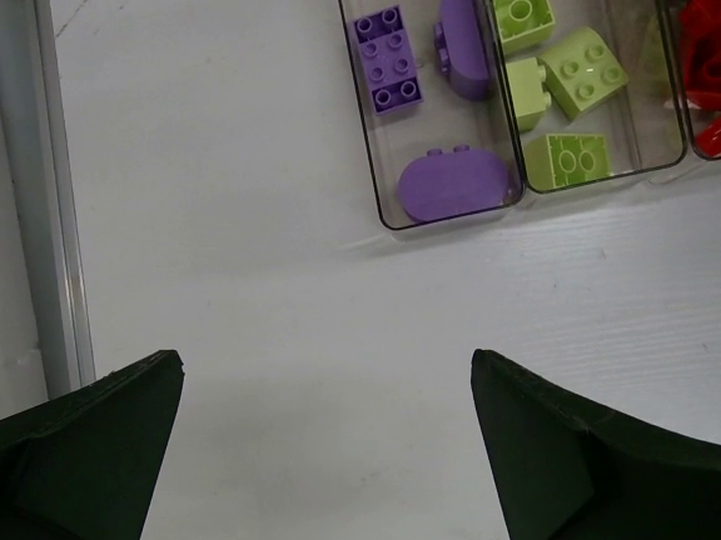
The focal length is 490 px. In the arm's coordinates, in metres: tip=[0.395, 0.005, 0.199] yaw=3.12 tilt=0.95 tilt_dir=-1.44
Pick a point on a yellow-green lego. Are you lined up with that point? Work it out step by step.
Yellow-green lego: pixel (583, 71)
Going straight down, the gripper lands at: (389, 342)
Offset right in the image: about 0.118 m
Offset up in the image: about 0.157 m
Image right, in the arm's axes = (cos(yaw), sin(yaw)) = (cos(3.12), sin(3.12)) = (-1.000, 0.022)
Image up, in the arm's axes = (-sin(yaw), cos(yaw)) = (-0.022, -1.000)
Move = offset right * image right + offset up * image up = 0.118 * (-1.000, 0.022) + 0.157 * (-0.022, -1.000) = (-0.121, -0.154) m
Target = tip + move = (0.395, 0.005) + (-0.121, -0.154) = (0.274, -0.149) m
Length of the move = sqrt((-0.121)^2 + (-0.154)^2) = 0.196 m
Lined up (within 0.02 m)? 0.196 >= 0.02, so no
